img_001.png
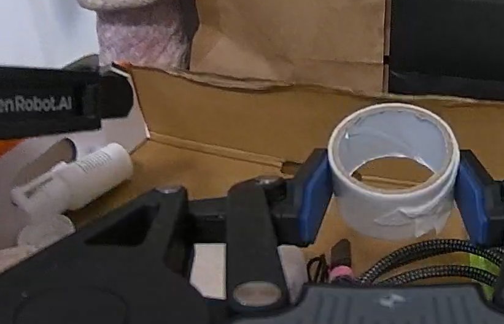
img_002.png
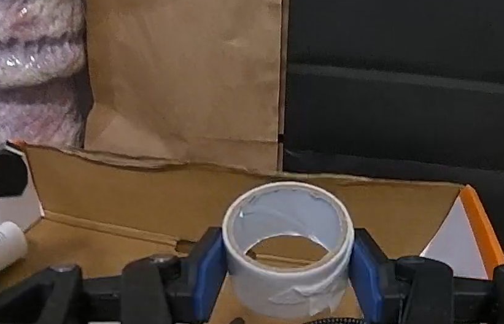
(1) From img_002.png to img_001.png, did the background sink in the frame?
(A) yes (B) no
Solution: B
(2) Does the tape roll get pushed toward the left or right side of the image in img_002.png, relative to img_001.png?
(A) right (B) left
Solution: B
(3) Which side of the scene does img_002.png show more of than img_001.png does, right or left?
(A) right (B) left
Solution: A
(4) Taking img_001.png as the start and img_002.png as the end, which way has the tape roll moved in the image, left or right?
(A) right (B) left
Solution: B
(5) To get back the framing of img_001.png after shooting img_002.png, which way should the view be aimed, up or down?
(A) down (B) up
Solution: A
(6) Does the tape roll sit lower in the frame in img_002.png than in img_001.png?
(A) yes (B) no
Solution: A
